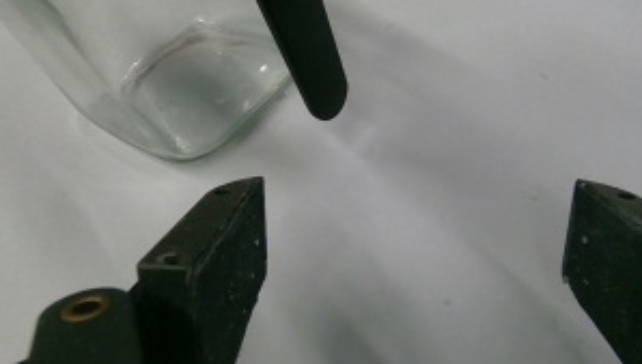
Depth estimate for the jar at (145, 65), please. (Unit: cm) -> 19.4
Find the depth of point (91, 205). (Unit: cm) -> 15.6
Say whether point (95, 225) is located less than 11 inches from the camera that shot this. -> yes
